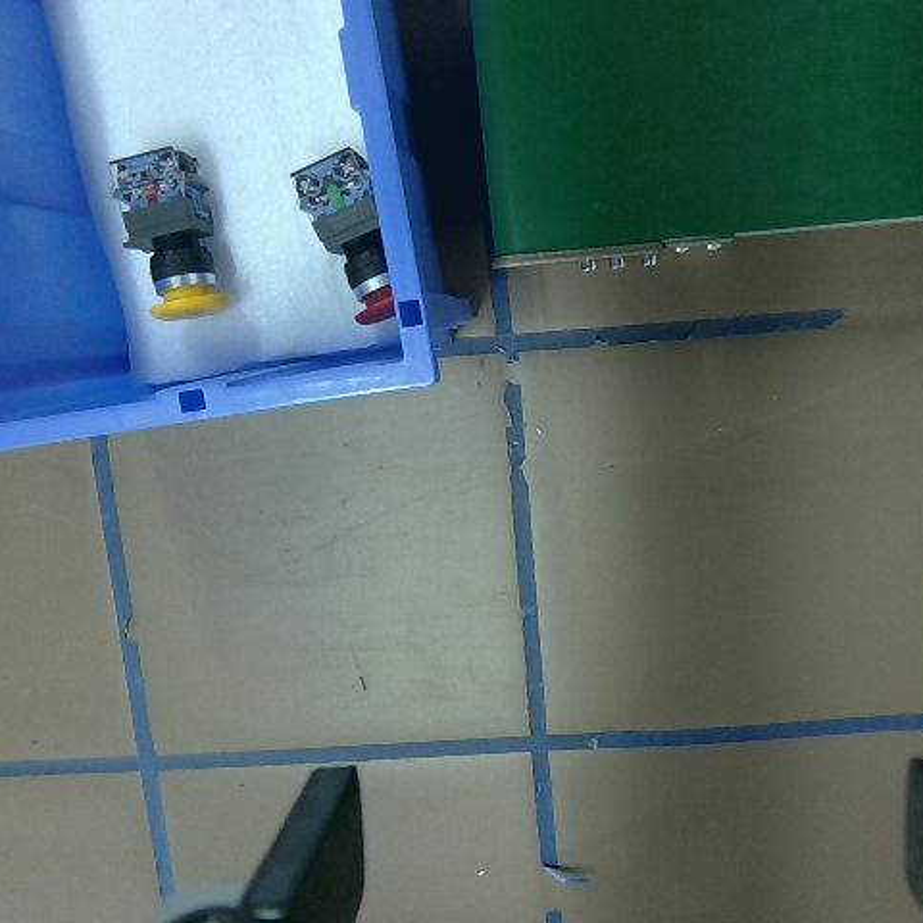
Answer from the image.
(1) If the arm carries something sideways from the red button at pixel [350, 231] to the yellow button at pixel [164, 231], which direction does it move across the picture, right or left?
Solution: Left
(2) To keep a tool well away from the yellow button at pixel [164, 231], on which side of the red button at pixel [350, 231] should it wait, left or right in the image?
Solution: Right
